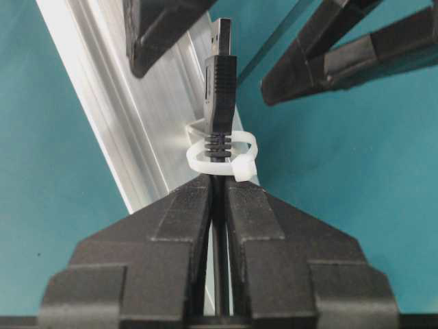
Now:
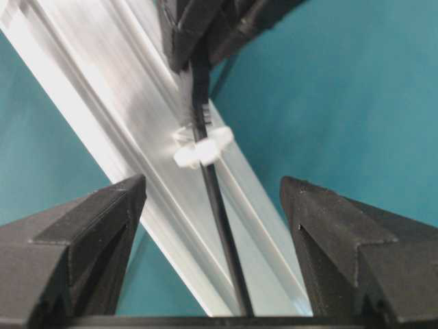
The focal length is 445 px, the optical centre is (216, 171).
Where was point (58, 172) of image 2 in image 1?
[49, 137]
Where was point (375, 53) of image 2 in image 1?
[414, 87]
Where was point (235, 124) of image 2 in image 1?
[252, 127]
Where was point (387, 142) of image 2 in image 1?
[399, 181]
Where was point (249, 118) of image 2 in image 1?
[269, 124]
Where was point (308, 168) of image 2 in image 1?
[314, 190]
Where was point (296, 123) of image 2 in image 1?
[315, 141]
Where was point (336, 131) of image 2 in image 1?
[353, 158]
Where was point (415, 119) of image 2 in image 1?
[433, 164]
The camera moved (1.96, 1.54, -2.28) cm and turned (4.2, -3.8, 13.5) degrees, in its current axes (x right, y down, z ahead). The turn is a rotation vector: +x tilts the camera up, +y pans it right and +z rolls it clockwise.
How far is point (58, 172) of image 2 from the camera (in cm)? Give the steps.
Same point in image 1: (49, 137)
Lens distortion: small
With the camera's turn undone = (49, 137) rotated by (-4.2, 3.8, -13.5) degrees = (82, 205)
Disparity in y = 205 - 172 = 33 px
Pixels from centre = 205 - 171 = 34 px
Depth = (focal length * move down - pixels from centre * move ahead) / disparity = (445 * 1.54 - 34 * (-2.28)) / 33 = (685.3 - (-77.52)) / 33 = 762.82 / 33 = 23.1 cm
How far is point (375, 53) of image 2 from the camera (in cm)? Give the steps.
Same point in image 1: (414, 87)
Lens distortion: small
With the camera's turn undone = (414, 87) rotated by (-4.2, 3.8, -13.5) degrees = (425, 70)
Disparity in x = 425 - 375 = 50 px
Pixels from centre = 425 - 216 = 209 px
Depth = (focal length * move right - pixels from centre * move ahead) / disparity = (445 * 1.96 - 209 * (-2.28)) / 50 = (872.2 - (-476.52)) / 50 = 1348.72 / 50 = 27.0 cm
